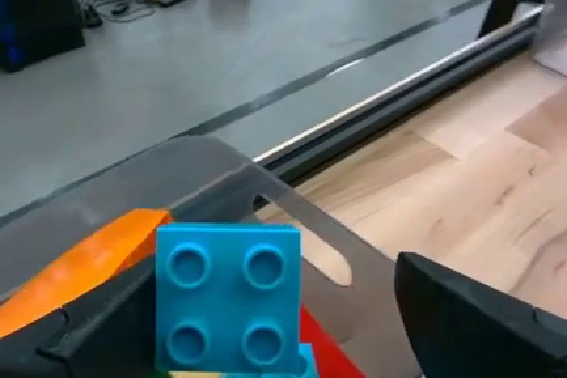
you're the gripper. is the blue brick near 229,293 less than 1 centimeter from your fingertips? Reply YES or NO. NO
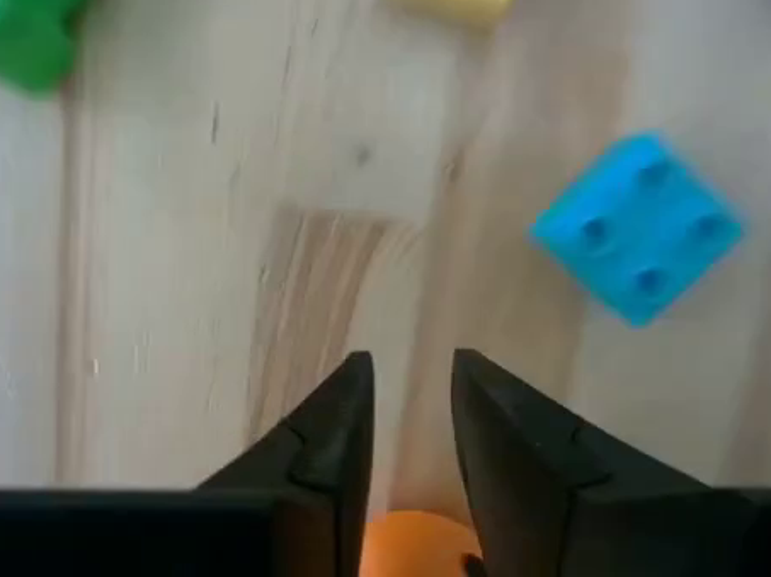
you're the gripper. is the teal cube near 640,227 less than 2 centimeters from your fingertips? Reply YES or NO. NO
